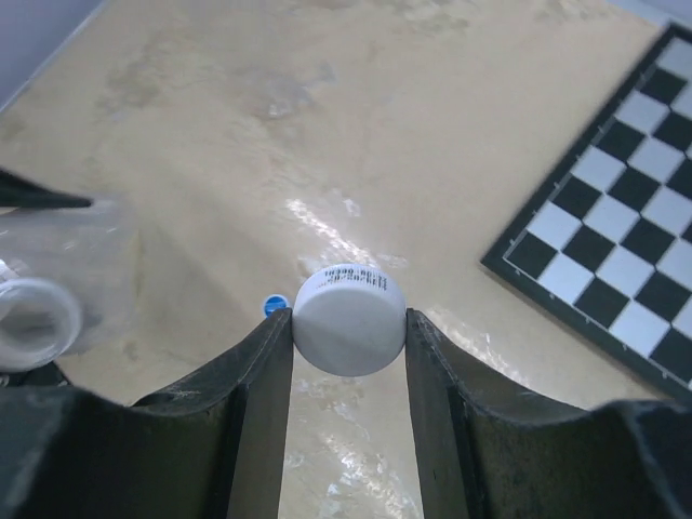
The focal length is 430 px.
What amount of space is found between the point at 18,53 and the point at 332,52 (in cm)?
46.9

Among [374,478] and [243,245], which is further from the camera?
[243,245]

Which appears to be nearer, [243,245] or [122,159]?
[243,245]

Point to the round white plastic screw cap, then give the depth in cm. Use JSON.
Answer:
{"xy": [350, 320], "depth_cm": 13.7}

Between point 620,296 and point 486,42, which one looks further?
point 486,42

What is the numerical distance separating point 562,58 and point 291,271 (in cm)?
37.2

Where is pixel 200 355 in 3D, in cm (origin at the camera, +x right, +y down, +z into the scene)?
(-16.1, 9.3, 44.5)

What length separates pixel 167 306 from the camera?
18.31 inches

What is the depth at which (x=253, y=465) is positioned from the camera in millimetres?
79

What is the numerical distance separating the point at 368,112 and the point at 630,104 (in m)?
0.26

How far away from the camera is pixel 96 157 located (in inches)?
21.02

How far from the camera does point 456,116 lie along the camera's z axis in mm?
460

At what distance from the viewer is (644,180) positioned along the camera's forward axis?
0.39 metres

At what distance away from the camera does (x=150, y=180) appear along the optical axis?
510 millimetres

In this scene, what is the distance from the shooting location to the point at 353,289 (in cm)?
13.3

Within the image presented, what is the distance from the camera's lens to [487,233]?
42.3cm

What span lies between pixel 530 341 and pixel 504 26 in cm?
35.2

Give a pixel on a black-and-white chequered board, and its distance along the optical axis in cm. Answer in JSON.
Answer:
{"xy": [616, 249], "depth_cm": 37.8}

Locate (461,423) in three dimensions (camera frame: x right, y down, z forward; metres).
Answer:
(0.016, 0.023, 0.062)
